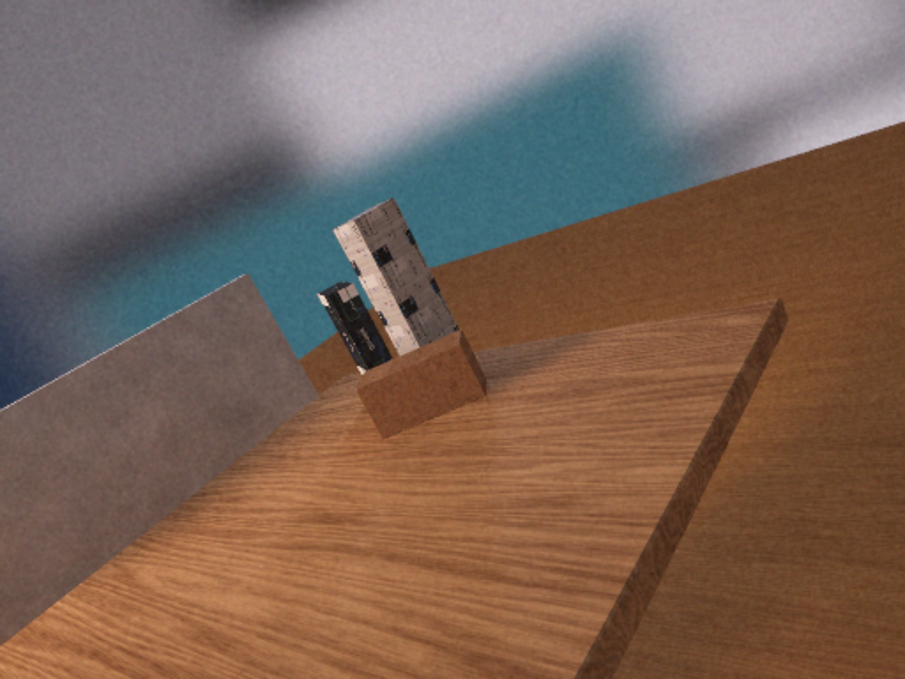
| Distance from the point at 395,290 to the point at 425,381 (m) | 0.131 |
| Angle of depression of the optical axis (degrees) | 16 |
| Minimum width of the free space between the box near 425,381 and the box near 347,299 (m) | 0.074 |
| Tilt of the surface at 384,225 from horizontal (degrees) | 90 |
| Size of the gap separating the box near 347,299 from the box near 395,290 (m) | 0.051 |
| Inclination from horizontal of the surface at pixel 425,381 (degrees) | 90 |
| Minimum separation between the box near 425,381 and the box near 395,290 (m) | 0.013 |
